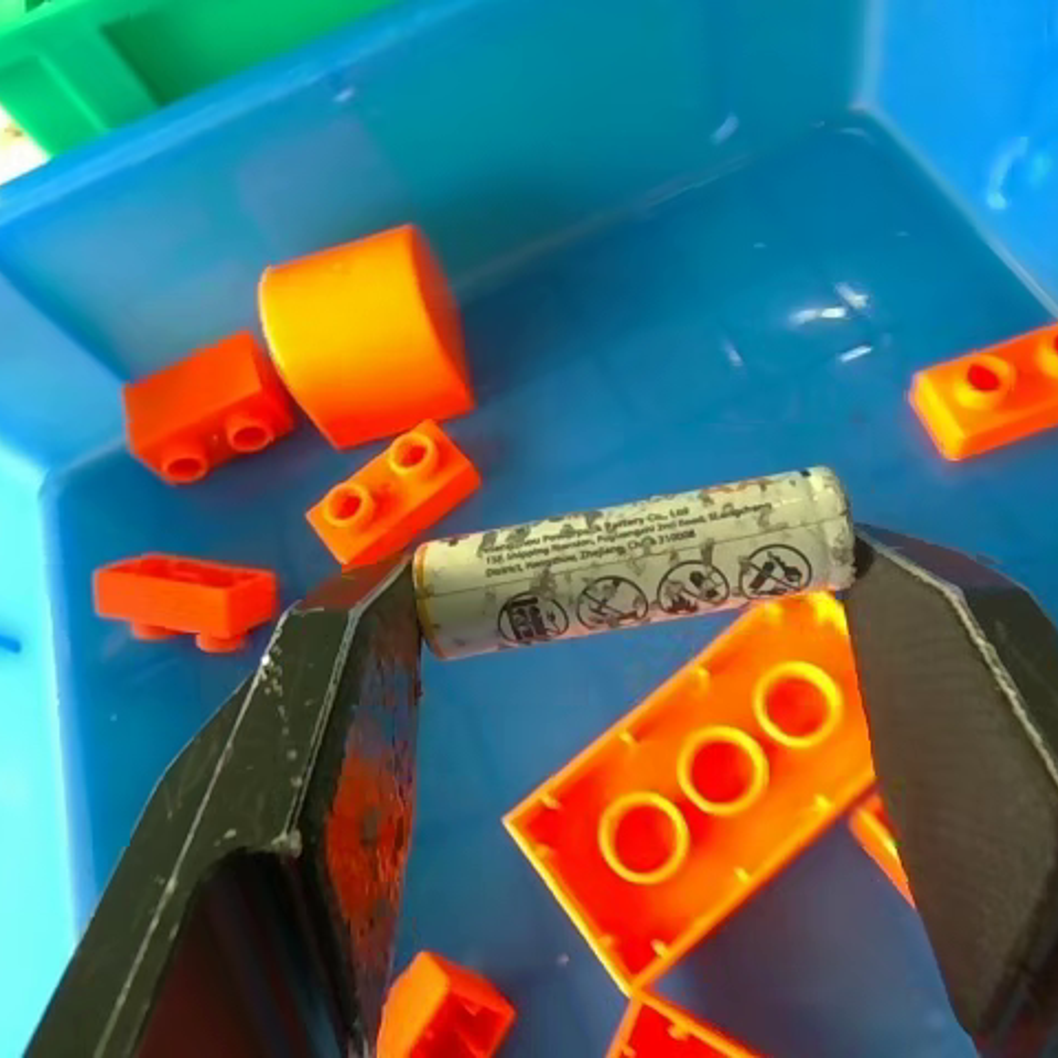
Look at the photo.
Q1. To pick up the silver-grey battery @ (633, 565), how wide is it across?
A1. 1.3 centimeters

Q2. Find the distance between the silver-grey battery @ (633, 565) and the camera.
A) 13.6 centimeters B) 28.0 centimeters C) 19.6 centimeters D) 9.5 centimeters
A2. D

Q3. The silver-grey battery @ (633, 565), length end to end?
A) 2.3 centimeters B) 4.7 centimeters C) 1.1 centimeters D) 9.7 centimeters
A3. B

